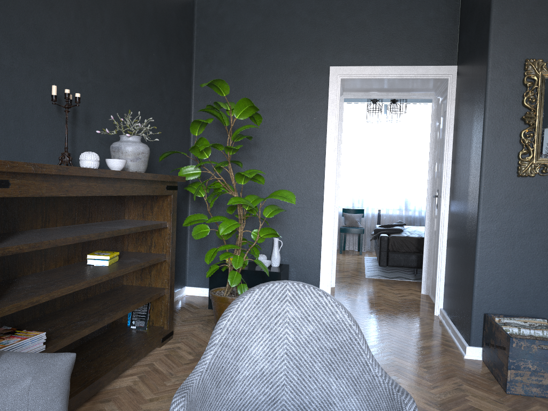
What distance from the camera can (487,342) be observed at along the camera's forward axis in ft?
10.3

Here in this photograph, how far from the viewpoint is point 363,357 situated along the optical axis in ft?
4.59

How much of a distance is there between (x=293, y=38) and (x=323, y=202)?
1.59m

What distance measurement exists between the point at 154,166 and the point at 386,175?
5792 mm

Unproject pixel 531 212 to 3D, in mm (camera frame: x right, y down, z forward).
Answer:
(1721, -2, 3170)

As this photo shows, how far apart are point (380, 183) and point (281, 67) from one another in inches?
205

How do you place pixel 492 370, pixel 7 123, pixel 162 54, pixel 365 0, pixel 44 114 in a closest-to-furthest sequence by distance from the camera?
pixel 7 123 < pixel 44 114 < pixel 492 370 < pixel 162 54 < pixel 365 0

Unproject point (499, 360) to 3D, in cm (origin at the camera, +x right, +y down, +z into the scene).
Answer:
(135, 88, 284)

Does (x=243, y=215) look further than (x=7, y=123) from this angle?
Yes

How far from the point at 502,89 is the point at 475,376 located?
188cm

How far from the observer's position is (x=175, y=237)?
3378 mm

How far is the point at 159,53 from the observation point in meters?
3.95

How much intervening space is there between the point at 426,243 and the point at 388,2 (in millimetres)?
2540

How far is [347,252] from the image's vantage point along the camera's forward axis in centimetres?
864

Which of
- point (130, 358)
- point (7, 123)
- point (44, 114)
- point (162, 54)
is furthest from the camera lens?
point (162, 54)

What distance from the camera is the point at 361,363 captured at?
1.40 meters

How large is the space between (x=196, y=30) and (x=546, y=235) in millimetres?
3598

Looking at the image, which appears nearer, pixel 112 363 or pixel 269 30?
pixel 112 363

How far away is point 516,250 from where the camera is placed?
3197 millimetres

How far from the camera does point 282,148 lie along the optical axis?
15.1ft

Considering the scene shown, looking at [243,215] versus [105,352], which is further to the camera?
[243,215]

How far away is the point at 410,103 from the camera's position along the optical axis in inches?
343

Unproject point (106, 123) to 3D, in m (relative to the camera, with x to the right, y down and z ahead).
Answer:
(-1.13, -0.60, 3.19)
